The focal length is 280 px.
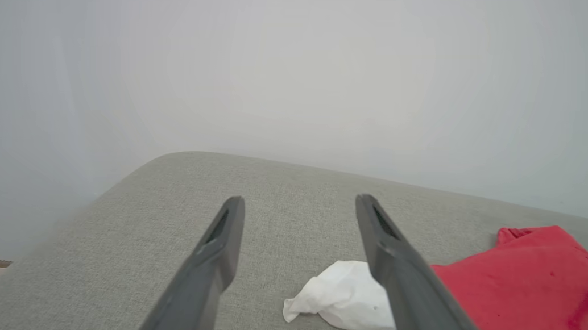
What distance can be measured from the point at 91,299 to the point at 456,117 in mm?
669

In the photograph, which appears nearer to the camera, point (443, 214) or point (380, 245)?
point (380, 245)

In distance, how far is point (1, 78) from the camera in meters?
0.56

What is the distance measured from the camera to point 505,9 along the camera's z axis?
494mm

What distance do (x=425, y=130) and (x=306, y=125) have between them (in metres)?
0.26

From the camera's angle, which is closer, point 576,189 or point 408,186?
point 408,186

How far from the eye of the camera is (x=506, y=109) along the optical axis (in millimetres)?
572

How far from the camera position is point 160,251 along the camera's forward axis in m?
0.30

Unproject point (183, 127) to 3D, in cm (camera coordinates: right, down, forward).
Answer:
(-26.3, -8.9, 67.8)

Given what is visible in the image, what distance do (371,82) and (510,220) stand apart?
1.145 ft

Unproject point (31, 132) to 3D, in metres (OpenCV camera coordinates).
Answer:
(-0.612, -0.077, 0.647)

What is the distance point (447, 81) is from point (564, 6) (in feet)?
0.79

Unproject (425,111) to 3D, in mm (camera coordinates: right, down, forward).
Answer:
(281, -115, 592)

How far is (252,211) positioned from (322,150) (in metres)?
0.32

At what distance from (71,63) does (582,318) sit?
0.94 m

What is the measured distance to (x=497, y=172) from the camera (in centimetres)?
63.2

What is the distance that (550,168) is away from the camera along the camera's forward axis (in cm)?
61.5

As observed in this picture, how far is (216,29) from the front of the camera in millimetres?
570

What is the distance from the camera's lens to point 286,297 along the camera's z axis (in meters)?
0.26

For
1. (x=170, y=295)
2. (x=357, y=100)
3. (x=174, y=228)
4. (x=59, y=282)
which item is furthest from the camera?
(x=357, y=100)

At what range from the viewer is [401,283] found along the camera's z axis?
6.9 cm

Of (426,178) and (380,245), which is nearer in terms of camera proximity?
(380,245)

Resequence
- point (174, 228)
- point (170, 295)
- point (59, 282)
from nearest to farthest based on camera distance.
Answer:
1. point (170, 295)
2. point (59, 282)
3. point (174, 228)
